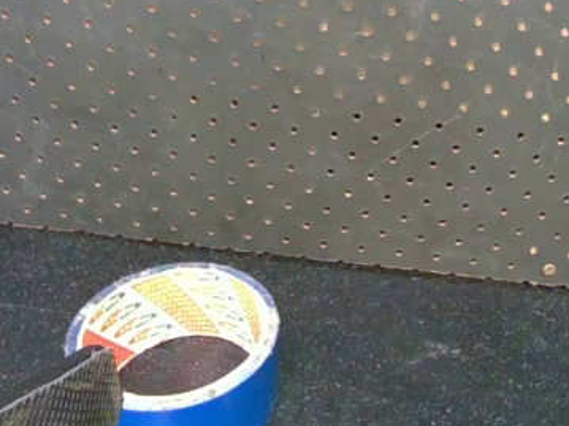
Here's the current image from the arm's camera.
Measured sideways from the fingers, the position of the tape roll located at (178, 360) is 96 mm left.
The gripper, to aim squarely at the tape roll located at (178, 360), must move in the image down.
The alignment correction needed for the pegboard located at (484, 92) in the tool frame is 76 mm right and 22 mm down.
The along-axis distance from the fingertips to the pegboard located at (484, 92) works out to 237 mm.
